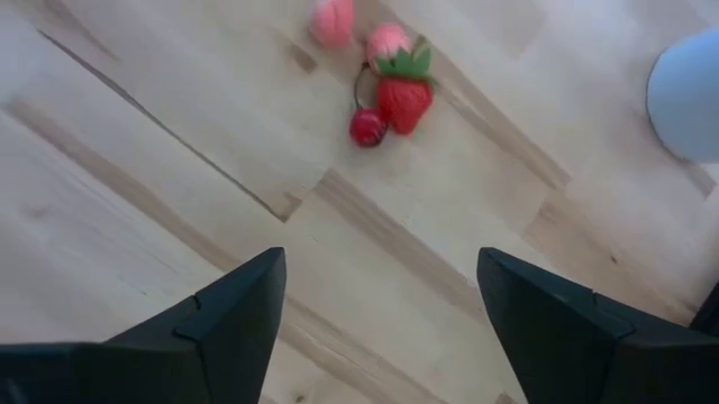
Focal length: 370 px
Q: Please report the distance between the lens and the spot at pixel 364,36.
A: Approximately 8.8 in
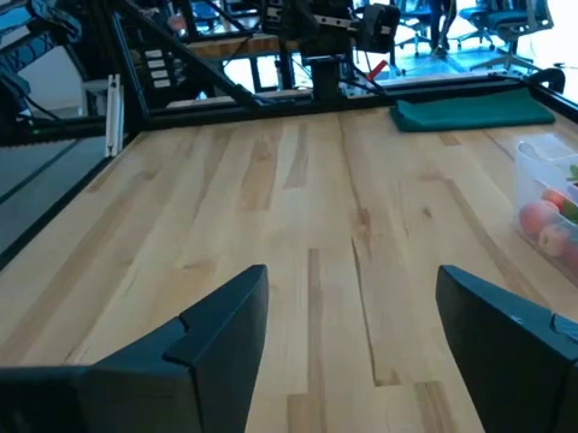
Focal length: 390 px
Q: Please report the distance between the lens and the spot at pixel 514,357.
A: Approximately 2.7 in
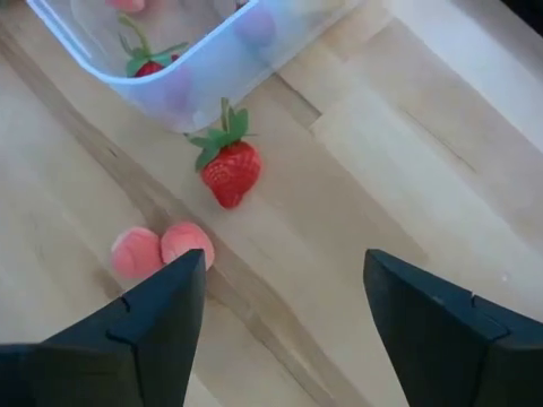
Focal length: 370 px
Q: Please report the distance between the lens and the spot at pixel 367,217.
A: Approximately 7.9 in
